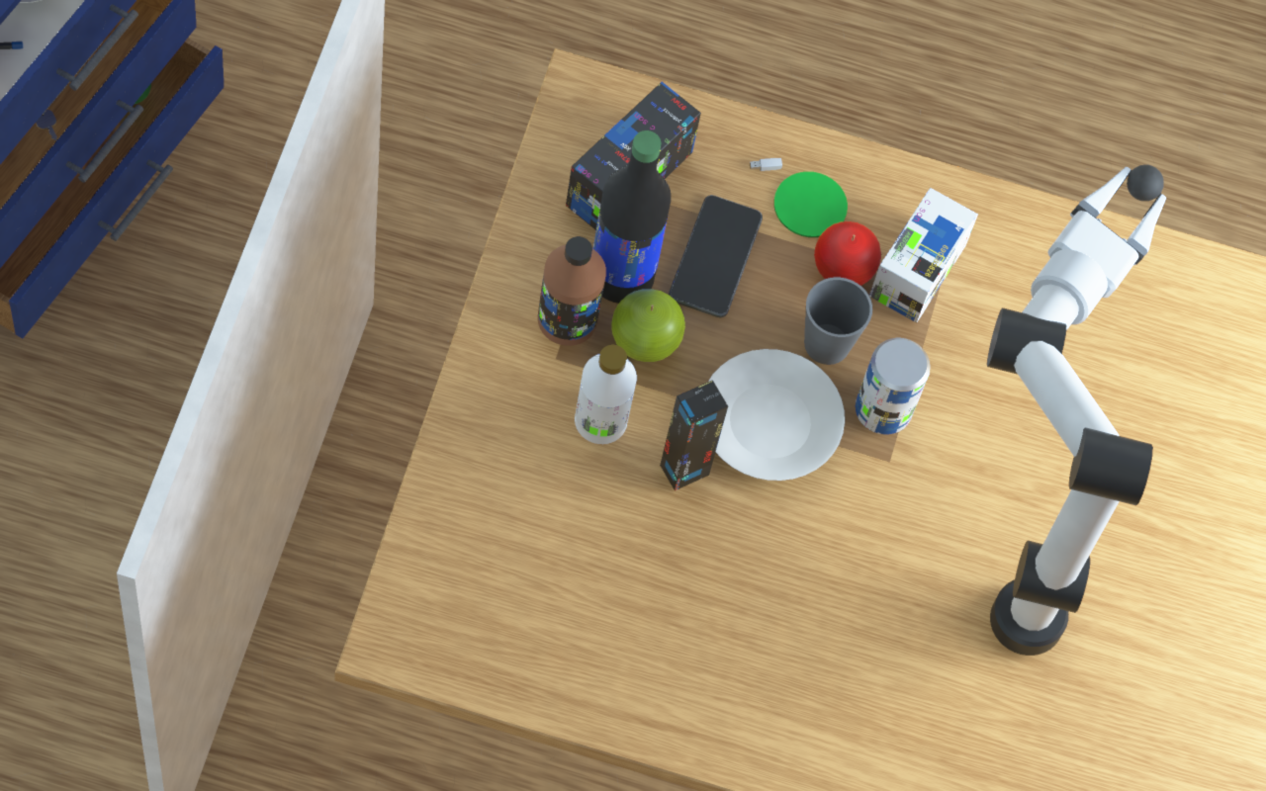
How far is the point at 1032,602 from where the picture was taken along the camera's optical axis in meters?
3.331

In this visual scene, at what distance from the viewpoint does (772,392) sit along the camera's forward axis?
3.522m

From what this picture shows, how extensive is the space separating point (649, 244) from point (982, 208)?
0.455 m

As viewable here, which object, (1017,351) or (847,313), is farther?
(847,313)

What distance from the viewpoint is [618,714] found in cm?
334.0

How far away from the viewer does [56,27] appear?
158.18 inches

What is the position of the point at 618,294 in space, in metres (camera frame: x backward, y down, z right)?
(-3.538, -0.116, -0.016)

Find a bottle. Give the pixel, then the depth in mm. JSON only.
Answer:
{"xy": [605, 395], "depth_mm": 3374}

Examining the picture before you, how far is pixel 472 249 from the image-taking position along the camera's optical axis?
4502 millimetres

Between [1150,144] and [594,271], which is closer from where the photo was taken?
[594,271]

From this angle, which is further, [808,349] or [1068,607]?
[808,349]

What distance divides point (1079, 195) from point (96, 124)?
1472mm

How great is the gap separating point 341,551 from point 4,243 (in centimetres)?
62.6

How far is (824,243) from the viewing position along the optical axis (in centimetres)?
355.0

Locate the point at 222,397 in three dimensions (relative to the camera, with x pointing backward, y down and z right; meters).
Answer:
(-3.426, 0.003, -0.456)

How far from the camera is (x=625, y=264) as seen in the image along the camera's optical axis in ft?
11.394

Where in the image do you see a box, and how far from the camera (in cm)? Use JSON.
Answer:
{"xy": [693, 435], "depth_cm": 333.6}

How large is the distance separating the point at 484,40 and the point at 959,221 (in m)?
1.300

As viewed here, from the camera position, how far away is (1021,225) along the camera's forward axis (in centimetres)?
365.3
